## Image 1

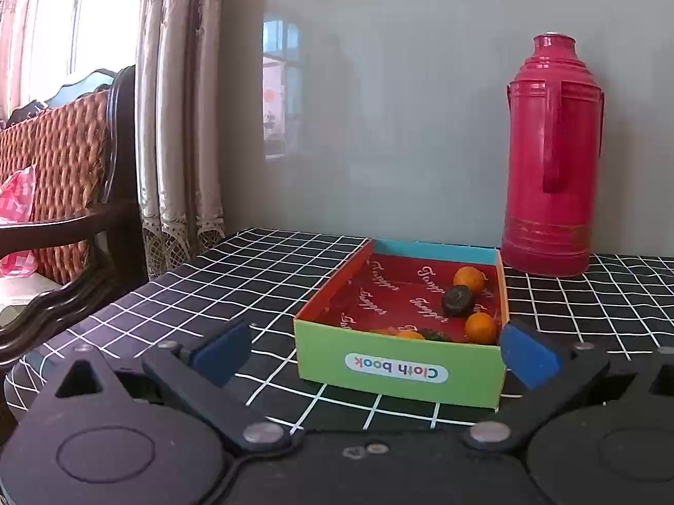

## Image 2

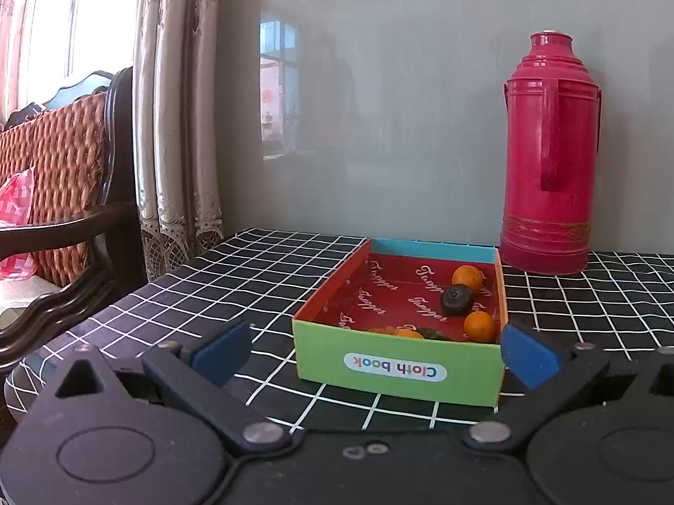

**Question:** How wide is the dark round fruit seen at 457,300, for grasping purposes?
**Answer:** 0.038 meters.

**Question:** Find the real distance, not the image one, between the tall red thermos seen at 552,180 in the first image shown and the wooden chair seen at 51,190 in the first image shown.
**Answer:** 1.163 meters.

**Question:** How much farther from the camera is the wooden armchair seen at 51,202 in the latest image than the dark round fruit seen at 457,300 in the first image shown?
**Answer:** 0.339 meters.

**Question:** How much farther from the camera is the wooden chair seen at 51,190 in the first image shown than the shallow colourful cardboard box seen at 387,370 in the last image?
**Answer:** 0.485 meters.

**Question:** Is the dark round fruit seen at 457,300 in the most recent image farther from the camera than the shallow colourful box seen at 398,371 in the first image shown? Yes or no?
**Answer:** Yes.

